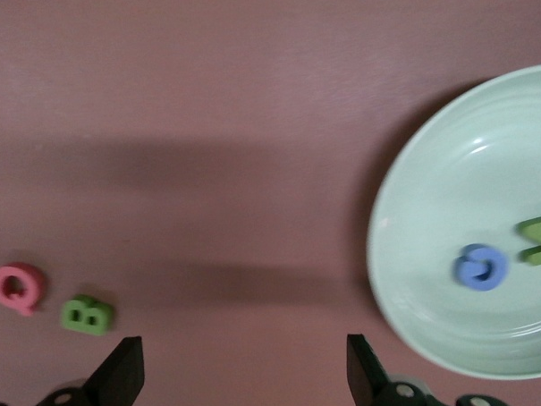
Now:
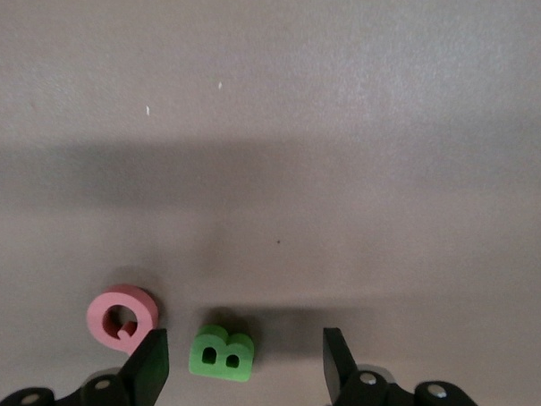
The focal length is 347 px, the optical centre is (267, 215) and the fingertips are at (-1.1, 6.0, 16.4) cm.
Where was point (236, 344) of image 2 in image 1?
[97, 308]
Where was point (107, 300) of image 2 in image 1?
[4, 271]
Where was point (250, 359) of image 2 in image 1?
[106, 319]
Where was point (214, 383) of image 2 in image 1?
[78, 336]
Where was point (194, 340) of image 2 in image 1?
[66, 304]
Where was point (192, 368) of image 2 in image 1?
[63, 324]
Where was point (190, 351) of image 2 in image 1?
[63, 311]
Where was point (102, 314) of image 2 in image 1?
out of view
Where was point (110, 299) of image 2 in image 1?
[6, 271]
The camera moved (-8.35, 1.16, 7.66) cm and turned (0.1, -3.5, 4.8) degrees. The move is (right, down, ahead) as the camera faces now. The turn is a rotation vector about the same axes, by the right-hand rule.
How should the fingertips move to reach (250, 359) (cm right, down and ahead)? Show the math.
Same point in image 1: (106, 319)
Lens distortion: small
Corrected for the turn = (106, 319) rotated by (-0.1, 3.5, -4.8) degrees = (140, 329)
Disparity in x = 140 - 250 = -110 px
Pixels from centre = 140 - 267 = -127 px
Depth = (focal length * move right - pixels from centre * move ahead) / disparity = (347 * (-8.35) - (-127) * 7.66) / (-110) = (-2897.45 - (-972.82)) / (-110) = -1924.63 / (-110) = 17.5 cm
Right of the camera = (x - centre x) * depth / focal length = (250 - 267) * 17.5 / 347 = -0.9 cm
Down from the camera = (y - centre y) * depth / focal length = (359 - 215) * 17.5 / 347 = 7.3 cm
From the fingertips = (right, down, depth) - fingertips = (-0.9, 7.3, 17.5) - (-1.1, 6.0, 16.4) = (0.2, 1.3, 1.1) cm
Is that point where the fingertips would close? maybe
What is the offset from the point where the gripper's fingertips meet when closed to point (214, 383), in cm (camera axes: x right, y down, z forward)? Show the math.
Same point in image 1: (78, 336)
Lens distortion: small
Corrected for the turn = (78, 336) rotated by (-0.1, 3.5, -4.8) degrees = (115, 347)
Disparity in x = 115 - 214 = -99 px
Pixels from centre = 115 - 267 = -152 px
Depth = (focal length * move right - pixels from centre * move ahead) / disparity = (347 * (-8.35) - (-152) * 7.66) / (-99) = (-2897.45 - (-1164.32)) / (-99) = -1733.13 / (-99) = 17.5 cm
Right of the camera = (x - centre x) * depth / focal length = (214 - 267) * 17.5 / 347 = -2.7 cm
Down from the camera = (y - centre y) * depth / focal length = (383 - 215) * 17.5 / 347 = 8.5 cm
From the fingertips = (right, down, depth) - fingertips = (-2.7, 8.5, 17.5) - (-1.1, 6.0, 16.4) = (-1.6, 2.5, 1.1) cm
Is that point where the fingertips would close? no
